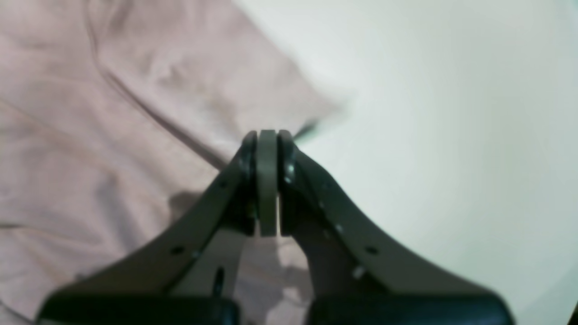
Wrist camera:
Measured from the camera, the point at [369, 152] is 19.8 cm away.
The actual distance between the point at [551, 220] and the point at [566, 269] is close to 5.6 cm.
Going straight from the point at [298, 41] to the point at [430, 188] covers 16.2 cm.
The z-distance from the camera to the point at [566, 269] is 24.5 cm.
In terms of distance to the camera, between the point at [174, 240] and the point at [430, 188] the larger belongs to the point at [430, 188].
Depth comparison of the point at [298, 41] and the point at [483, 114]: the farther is the point at [483, 114].
